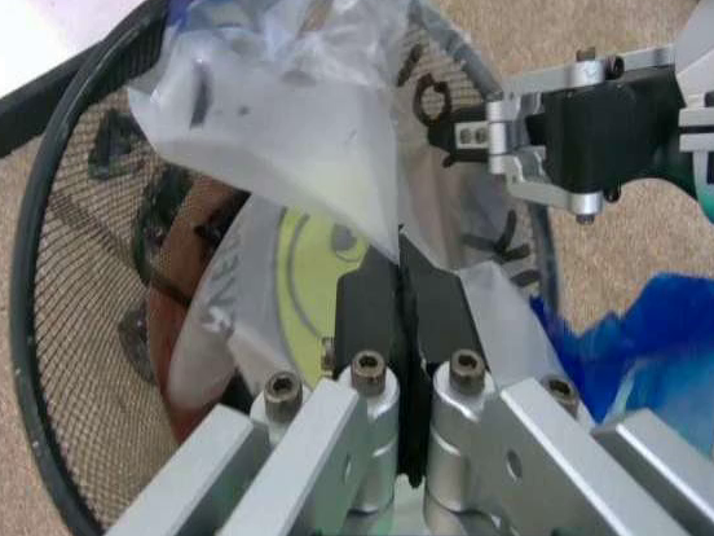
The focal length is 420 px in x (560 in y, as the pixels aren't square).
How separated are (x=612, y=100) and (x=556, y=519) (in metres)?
0.11

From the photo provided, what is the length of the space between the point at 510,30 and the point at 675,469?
0.53 meters

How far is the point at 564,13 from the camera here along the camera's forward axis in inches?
20.51

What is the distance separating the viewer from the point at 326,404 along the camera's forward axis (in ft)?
0.25

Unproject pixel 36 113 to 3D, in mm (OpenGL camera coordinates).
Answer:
(-326, 118, -418)

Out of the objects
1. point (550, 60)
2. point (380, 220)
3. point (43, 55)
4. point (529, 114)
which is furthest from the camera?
point (550, 60)

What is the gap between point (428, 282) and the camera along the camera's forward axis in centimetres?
11.7

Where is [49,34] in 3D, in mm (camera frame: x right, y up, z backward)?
(-278, 158, -371)

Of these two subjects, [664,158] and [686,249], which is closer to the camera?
[664,158]

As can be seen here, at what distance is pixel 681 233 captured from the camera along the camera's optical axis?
1.557 feet

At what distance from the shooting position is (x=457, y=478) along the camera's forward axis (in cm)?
9.0

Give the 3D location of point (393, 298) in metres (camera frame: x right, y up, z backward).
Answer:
(0.010, -0.006, -0.114)

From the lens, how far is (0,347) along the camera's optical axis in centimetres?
40.4

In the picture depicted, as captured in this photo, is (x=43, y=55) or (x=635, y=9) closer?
(x=43, y=55)

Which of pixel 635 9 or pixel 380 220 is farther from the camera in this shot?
pixel 635 9

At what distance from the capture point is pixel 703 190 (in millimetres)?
130

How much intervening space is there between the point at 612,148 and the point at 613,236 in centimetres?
39.1

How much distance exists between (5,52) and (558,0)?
23.48 inches

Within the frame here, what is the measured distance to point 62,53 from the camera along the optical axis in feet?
1.28

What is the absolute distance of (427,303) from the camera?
0.361ft

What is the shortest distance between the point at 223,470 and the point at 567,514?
54 mm

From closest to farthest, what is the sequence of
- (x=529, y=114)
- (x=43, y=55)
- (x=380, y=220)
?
(x=380, y=220) < (x=529, y=114) < (x=43, y=55)

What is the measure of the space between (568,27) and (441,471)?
21.87 inches
